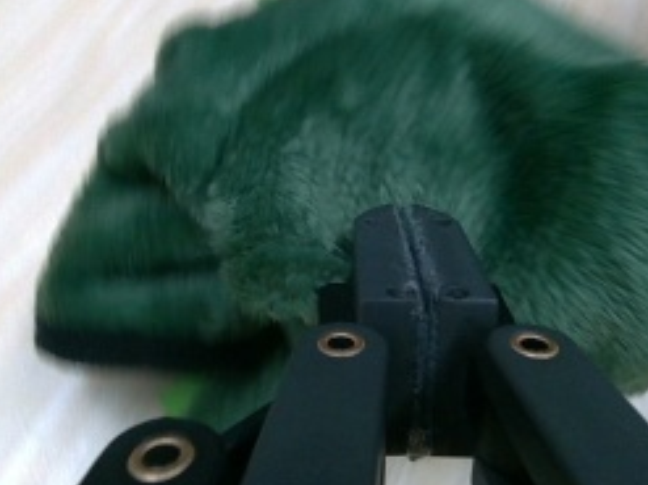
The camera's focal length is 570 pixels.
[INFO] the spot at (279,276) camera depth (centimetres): 9.7
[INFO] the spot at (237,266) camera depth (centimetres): 9.9
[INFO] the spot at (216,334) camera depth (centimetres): 10.7
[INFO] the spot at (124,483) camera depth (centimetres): 5.4
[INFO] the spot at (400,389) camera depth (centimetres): 7.9
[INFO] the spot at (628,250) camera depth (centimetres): 8.7
